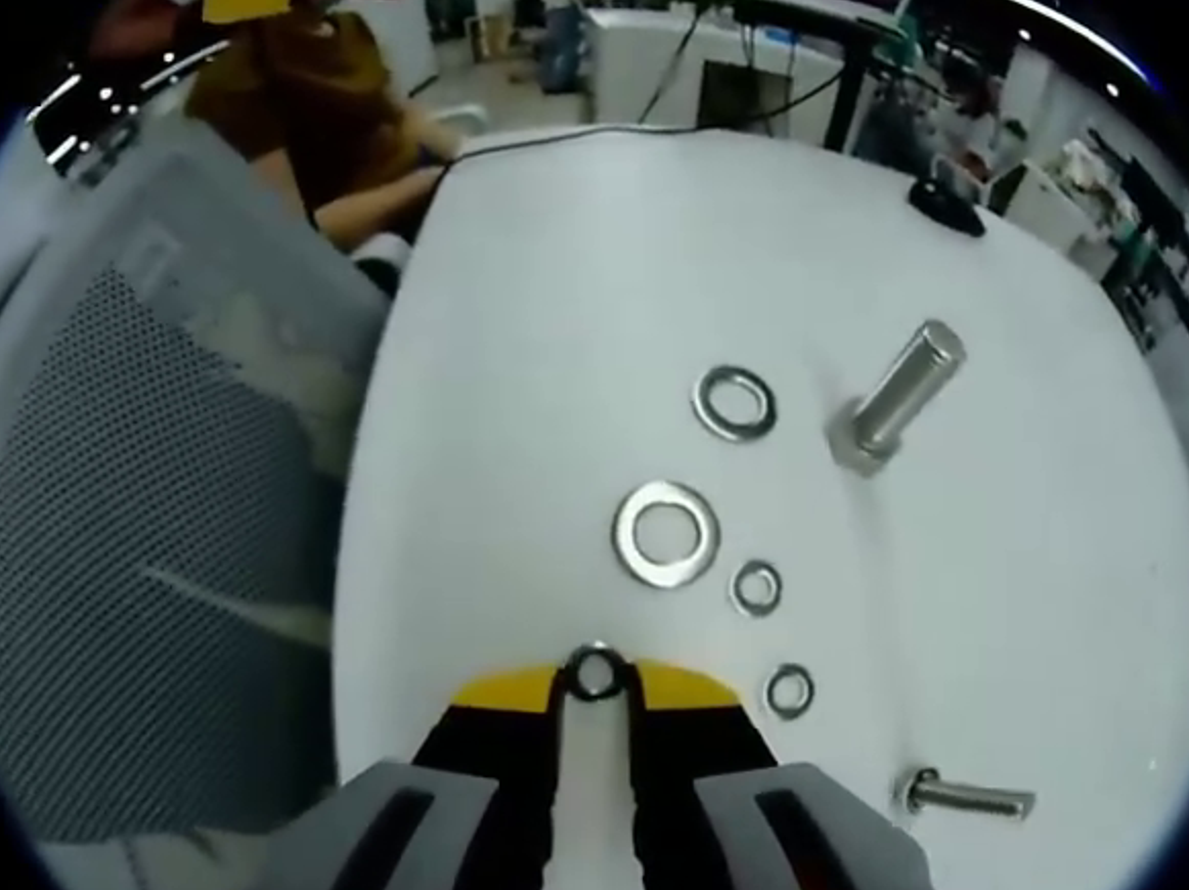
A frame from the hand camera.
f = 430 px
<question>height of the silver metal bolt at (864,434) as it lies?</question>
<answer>It's 2.6 inches tall.</answer>
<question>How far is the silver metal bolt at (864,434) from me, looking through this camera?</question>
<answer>It's about 5.4 inches away.</answer>
